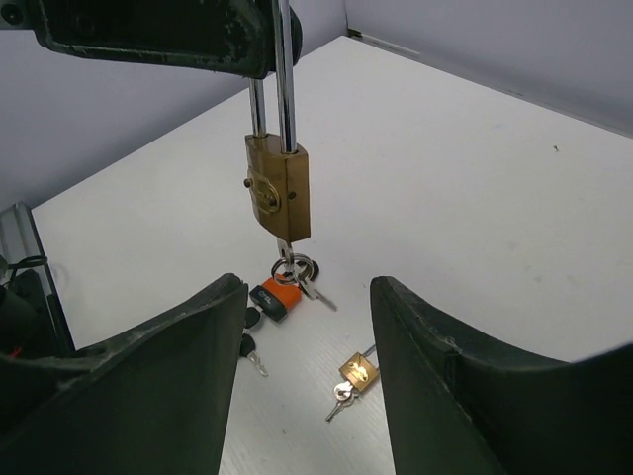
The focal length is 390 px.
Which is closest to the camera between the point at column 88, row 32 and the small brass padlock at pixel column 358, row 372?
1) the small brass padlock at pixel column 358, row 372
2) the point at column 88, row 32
2
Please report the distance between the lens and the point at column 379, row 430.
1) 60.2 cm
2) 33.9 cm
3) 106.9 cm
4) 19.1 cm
2
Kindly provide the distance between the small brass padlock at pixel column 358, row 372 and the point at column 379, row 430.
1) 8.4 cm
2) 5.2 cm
2
